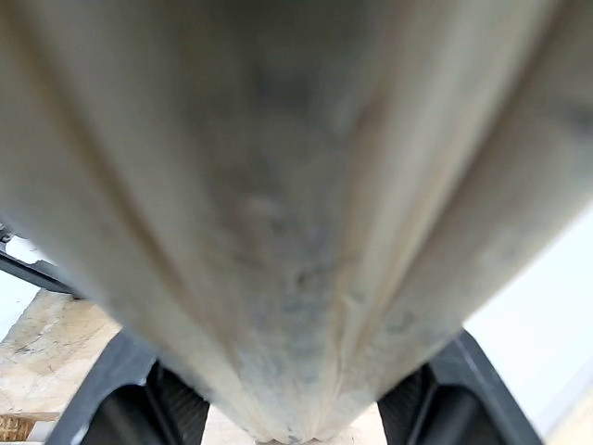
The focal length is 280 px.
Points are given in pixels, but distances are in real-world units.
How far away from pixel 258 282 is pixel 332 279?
1.2 cm

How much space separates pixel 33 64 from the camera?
0.107 ft

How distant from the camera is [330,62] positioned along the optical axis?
29mm

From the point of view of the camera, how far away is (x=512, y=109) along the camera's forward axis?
32 mm

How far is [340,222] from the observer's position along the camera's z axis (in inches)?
1.50

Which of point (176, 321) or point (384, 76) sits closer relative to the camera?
point (384, 76)

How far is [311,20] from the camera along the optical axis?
1.10 inches

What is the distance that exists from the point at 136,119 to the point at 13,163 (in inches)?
0.76

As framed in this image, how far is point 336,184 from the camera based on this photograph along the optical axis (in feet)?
0.117

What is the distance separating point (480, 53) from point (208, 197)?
1.37 inches

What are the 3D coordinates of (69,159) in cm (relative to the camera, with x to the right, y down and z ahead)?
(-2.8, -1.0, 3.5)

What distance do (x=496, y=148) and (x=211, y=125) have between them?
0.034 meters

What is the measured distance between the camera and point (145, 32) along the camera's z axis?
29mm

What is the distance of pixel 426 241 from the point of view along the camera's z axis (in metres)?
0.042

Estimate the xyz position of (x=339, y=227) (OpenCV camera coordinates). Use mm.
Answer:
(6, -2, 39)

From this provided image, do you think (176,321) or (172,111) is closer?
(172,111)

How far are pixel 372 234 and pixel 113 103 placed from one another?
3.7 cm

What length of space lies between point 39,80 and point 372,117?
0.040 m

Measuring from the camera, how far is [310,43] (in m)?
0.029

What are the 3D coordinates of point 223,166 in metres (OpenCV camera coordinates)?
(-0.008, -0.009, 0.034)
